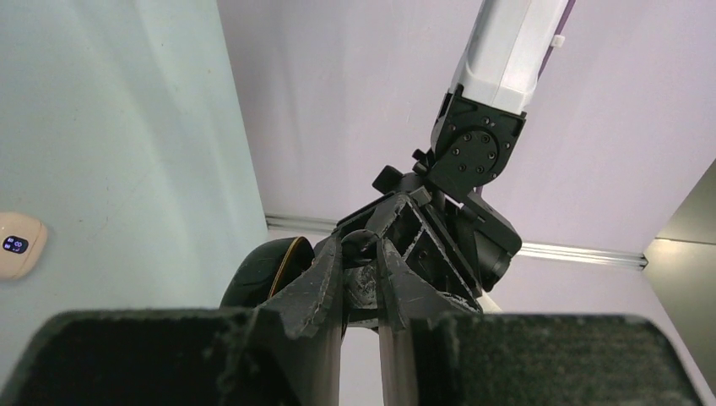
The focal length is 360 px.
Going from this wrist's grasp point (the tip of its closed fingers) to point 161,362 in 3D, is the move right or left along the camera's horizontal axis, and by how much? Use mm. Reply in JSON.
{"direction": "left", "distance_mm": 17}

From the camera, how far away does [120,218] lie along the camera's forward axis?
432 mm

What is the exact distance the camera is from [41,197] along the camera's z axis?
0.333 meters

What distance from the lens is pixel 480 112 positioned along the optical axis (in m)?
0.271

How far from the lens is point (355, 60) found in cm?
68.2

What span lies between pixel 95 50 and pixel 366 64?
43.4cm

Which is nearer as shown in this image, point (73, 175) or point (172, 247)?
point (73, 175)

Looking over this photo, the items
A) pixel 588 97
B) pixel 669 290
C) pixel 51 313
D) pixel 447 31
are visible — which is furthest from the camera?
pixel 669 290

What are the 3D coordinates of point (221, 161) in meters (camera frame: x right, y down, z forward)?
(-0.255, -0.080, 0.664)

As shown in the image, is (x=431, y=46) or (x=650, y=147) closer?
(x=431, y=46)

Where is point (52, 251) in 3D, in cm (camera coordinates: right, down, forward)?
(-30.0, 4.6, 35.0)

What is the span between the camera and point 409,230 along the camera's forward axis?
21.8 cm

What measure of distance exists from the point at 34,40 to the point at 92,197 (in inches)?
6.10

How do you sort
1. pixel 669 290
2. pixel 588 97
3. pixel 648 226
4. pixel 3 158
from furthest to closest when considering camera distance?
pixel 669 290 > pixel 648 226 > pixel 588 97 > pixel 3 158

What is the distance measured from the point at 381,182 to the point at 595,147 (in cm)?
61.7

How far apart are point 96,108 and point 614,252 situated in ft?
3.541

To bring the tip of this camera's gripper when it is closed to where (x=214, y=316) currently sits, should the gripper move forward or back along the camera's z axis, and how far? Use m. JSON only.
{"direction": "back", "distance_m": 0.115}

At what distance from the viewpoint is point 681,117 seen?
0.678m

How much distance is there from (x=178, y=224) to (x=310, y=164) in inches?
14.24

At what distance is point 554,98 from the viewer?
67.8cm

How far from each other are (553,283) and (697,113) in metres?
0.437

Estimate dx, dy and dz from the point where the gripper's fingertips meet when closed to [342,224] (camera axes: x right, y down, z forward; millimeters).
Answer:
(-12, -4, 95)

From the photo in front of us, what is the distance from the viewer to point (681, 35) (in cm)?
59.5

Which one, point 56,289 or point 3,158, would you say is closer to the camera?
point 3,158

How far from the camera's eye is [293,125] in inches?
31.08

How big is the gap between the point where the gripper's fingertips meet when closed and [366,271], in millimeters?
21

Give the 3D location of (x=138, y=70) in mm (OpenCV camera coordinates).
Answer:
(-270, -163, 437)
